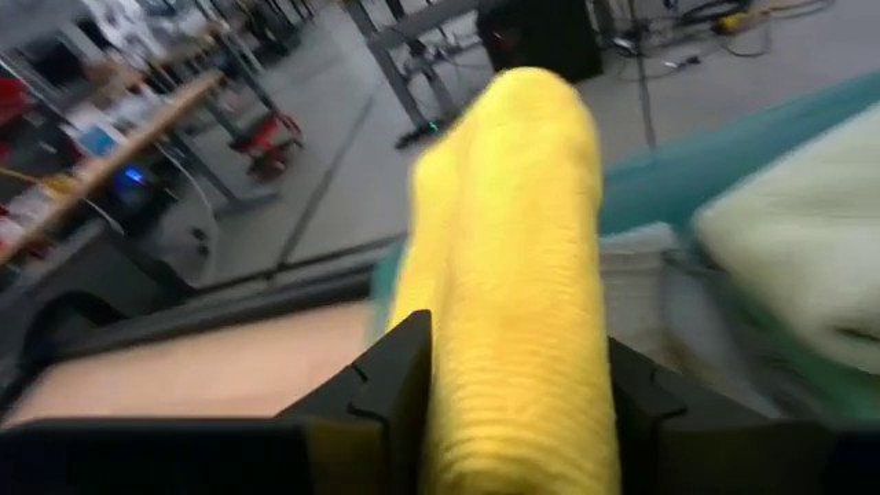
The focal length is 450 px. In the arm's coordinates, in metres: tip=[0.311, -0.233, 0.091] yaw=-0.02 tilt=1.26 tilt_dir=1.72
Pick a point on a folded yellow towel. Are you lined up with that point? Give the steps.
Folded yellow towel: pixel (516, 261)
Spot straight below the gripper: (485, 326)
Gap right in the image ≈ 0.017 m
Gap up in the image ≈ -0.009 m, after correcting for the viewing angle (in raw pixels, the point is above the landing spot)
Image right, in the arm's axes = (cos(yaw), sin(yaw)) = (cos(-0.02), sin(-0.02)) = (1.000, -0.020)
Image up, in the arm's axes = (-sin(yaw), cos(yaw)) = (0.020, 1.000)
Move = gap right × image right + gap up × image up = 0.017 × (1.000, -0.020) + (-0.009) × (0.020, 1.000) = (0.017, -0.009) m
Goal = tip + move = (0.311, -0.233) + (0.017, -0.009) = (0.328, -0.242) m
Length of the move = √(0.017² + (-0.009)²) = 0.019 m
Lined up (within 0.02 m)? 0.019 < 0.02, so yes
